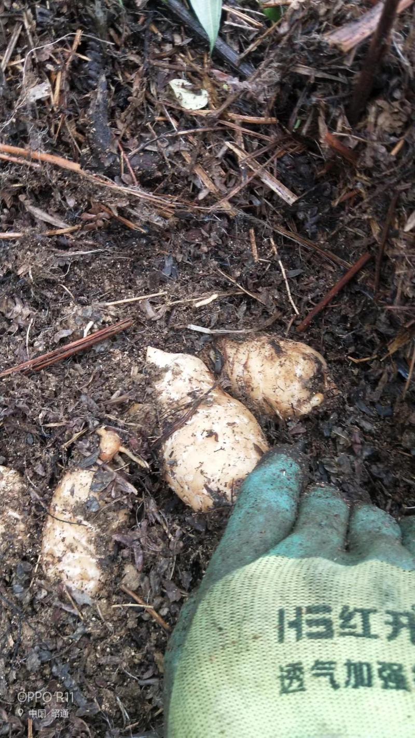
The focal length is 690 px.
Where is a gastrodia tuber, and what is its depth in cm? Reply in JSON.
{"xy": [202, 431], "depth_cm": 31.6}
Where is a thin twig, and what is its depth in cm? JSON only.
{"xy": [383, 242], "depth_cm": 31.1}
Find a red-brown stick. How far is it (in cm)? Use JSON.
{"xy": [334, 291], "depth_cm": 34.6}
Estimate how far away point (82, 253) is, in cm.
35.6
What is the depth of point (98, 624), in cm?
31.0
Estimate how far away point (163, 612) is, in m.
0.309
